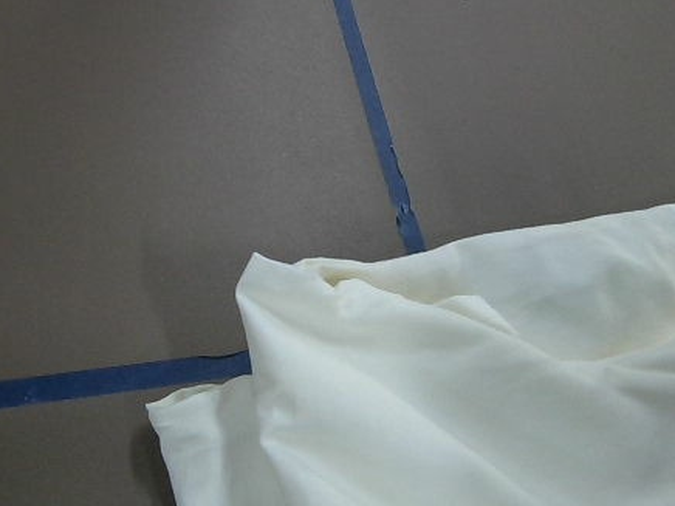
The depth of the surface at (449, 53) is 15.1 inches.
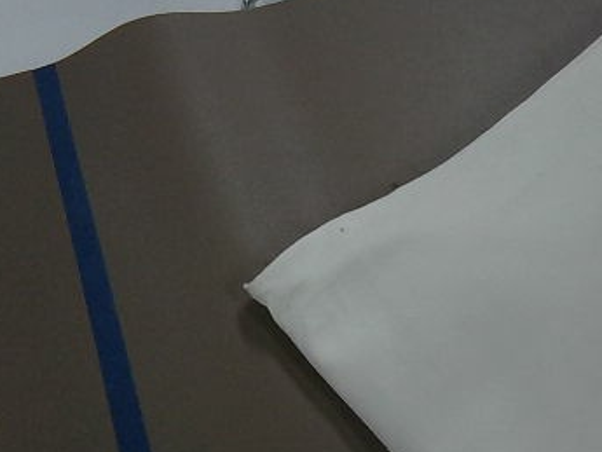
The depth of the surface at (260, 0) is 20.8 inches.
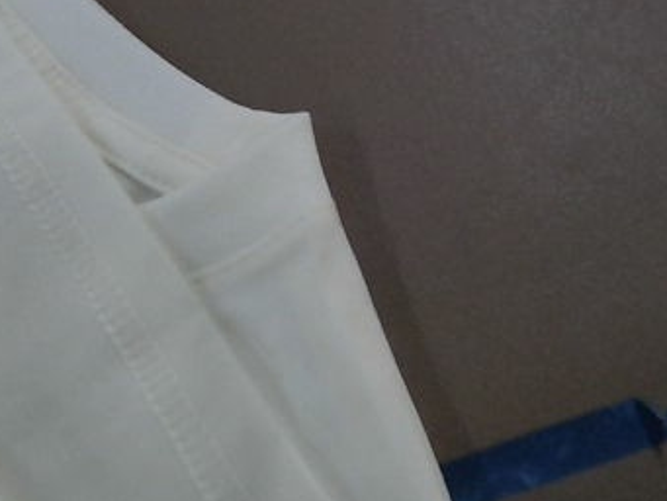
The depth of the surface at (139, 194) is 8.3 inches.
